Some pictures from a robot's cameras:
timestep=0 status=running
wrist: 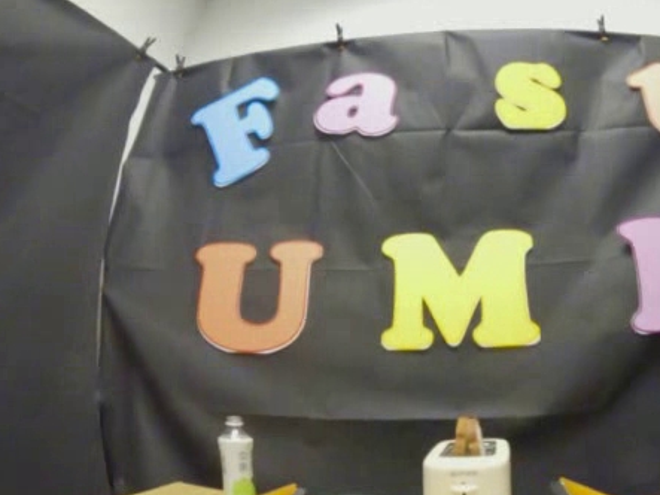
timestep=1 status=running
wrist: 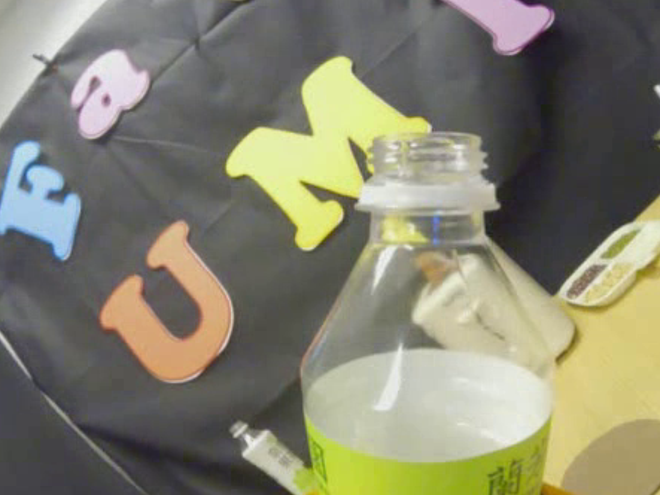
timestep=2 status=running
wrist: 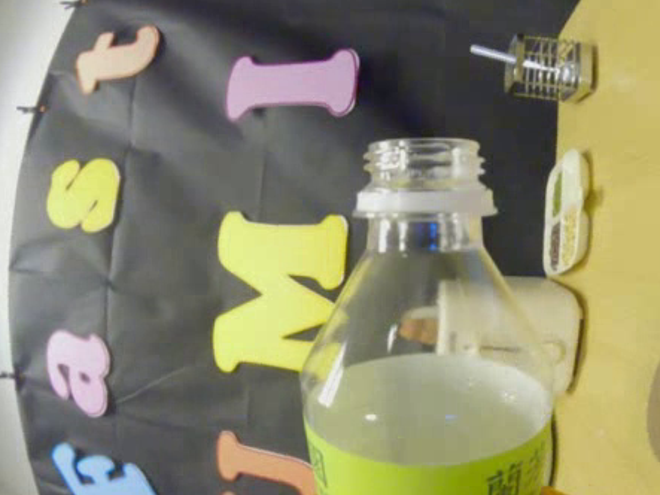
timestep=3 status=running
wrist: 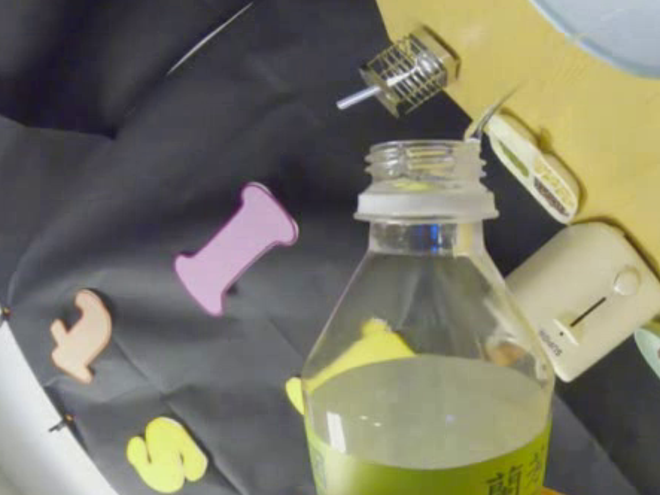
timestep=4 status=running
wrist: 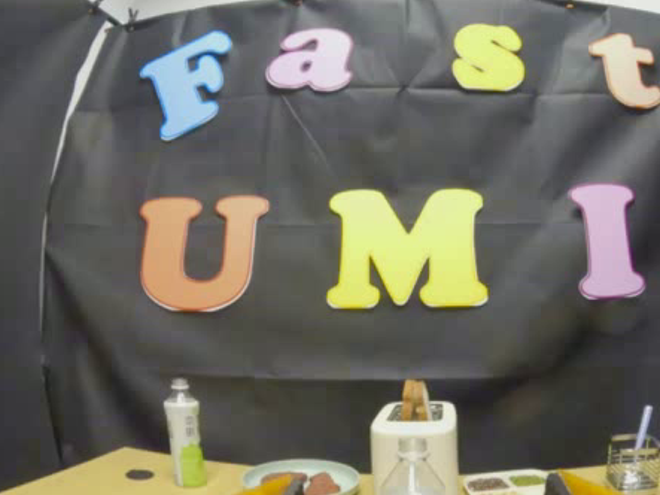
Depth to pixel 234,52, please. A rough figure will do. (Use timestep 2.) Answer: 91 cm.
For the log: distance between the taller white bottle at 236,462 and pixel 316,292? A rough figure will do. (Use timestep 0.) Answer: 45 cm.
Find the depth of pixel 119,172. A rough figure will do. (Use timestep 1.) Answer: 95 cm.
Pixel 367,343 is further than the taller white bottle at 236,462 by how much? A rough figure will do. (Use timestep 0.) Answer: 24 cm.
